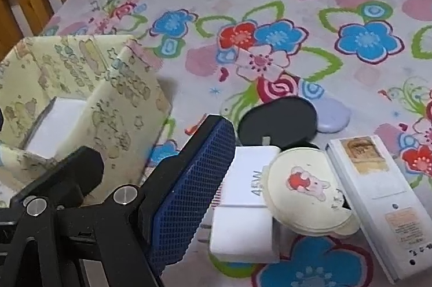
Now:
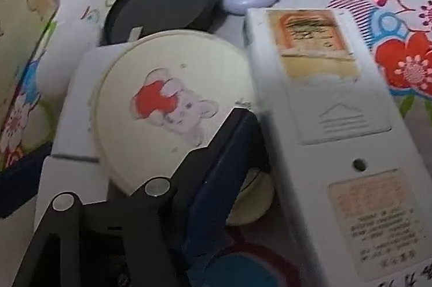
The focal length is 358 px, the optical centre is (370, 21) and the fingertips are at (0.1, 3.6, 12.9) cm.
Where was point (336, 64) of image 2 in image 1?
[377, 164]
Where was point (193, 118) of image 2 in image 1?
[319, 189]
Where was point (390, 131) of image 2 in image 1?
[405, 192]
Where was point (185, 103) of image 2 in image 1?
[313, 182]
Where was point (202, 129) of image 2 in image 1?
[324, 194]
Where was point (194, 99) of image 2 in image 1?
[317, 180]
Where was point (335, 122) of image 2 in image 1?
[382, 189]
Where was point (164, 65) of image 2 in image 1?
[299, 164]
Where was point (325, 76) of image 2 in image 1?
[374, 170]
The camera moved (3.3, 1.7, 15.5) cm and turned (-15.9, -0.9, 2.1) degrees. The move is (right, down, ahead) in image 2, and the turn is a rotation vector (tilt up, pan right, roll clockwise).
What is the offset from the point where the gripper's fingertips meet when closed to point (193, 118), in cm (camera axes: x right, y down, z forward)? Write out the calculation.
Match in image 1: (319, 189)
Lens distortion: too large to triangulate
Depth ≈ 11.3 cm
Right of the camera ≈ -6.3 cm
Down from the camera ≈ 3.5 cm
From the fingertips = (right, down, depth) - fingertips = (-6.3, 3.5, 11.3) - (0.1, 3.6, 12.9) = (-6.4, -0.1, -1.6) cm
Would closing now pinch that exact spot? no
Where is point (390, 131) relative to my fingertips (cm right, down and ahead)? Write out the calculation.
Match in image 1: (405, 192)
Lens distortion: too large to triangulate
Depth ≈ 11.1 cm
Right of the camera = (x - centre x) * depth / focal length = (390 - 370) * 11.1 / 358 = 0.6 cm
Down from the camera = (y - centre y) * depth / focal length = (131 - 21) * 11.1 / 358 = 3.4 cm
From the fingertips = (right, down, depth) - fingertips = (0.6, 3.4, 11.1) - (0.1, 3.6, 12.9) = (0.5, -0.2, -1.8) cm
Would closing now pinch that exact spot? yes
